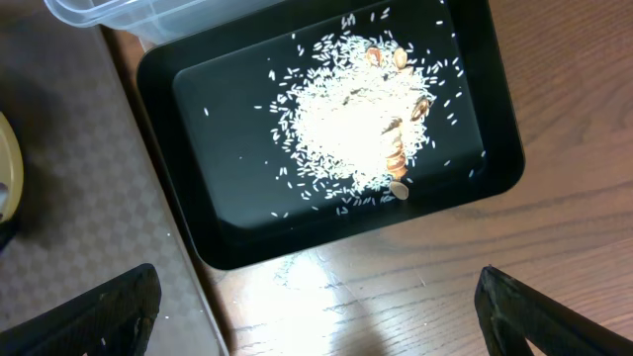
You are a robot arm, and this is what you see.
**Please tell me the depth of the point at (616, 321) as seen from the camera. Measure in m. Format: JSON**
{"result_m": 0.301}

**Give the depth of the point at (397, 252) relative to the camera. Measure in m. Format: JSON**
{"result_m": 0.301}

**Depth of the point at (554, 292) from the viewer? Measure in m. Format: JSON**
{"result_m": 0.300}

